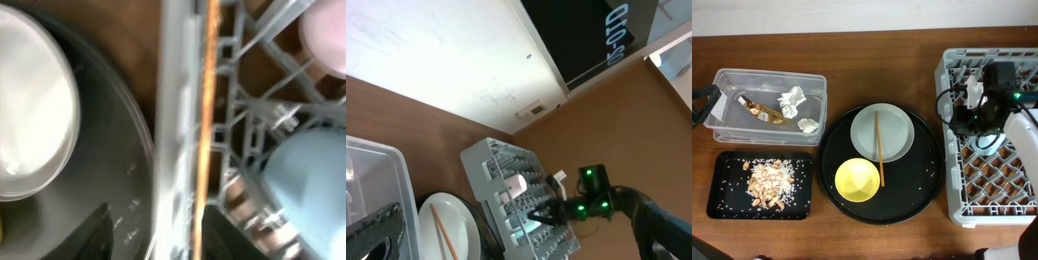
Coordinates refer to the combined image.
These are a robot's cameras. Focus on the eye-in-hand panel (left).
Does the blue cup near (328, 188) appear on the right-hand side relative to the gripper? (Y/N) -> Y.
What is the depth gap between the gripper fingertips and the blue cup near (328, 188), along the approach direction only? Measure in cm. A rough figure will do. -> 2
